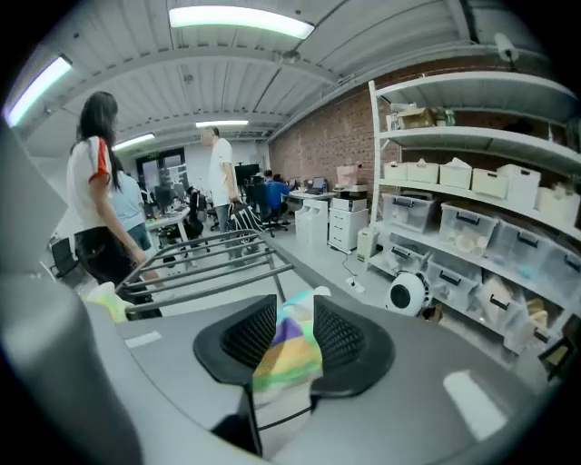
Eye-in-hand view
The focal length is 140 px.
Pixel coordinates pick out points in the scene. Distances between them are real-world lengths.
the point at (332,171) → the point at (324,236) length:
127 centimeters
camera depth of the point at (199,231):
198 centimeters
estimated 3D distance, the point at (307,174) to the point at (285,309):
328 centimeters
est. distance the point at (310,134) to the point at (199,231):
290 centimeters
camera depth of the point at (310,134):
263 centimeters
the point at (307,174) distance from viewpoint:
310 centimeters
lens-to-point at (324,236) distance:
206 centimeters
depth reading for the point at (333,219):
193 centimeters
